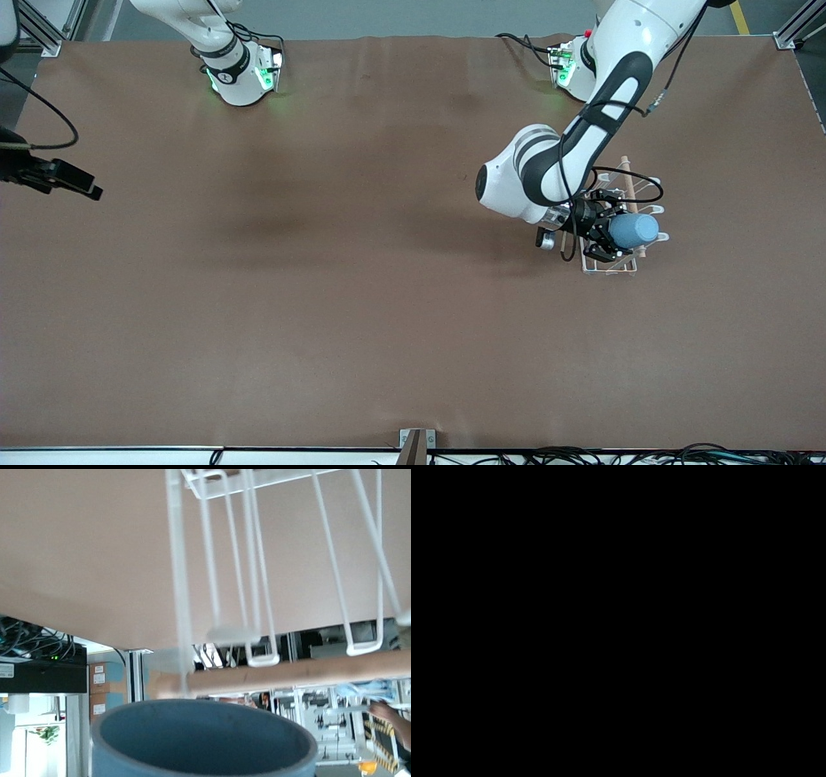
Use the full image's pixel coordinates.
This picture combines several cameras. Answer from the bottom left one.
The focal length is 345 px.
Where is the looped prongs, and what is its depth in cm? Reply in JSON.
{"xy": [327, 528], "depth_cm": 36.8}
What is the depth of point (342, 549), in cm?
43.6
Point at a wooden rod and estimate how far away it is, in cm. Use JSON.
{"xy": [339, 672], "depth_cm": 17.4}
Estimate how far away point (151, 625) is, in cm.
71.7
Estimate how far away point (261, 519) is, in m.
0.354
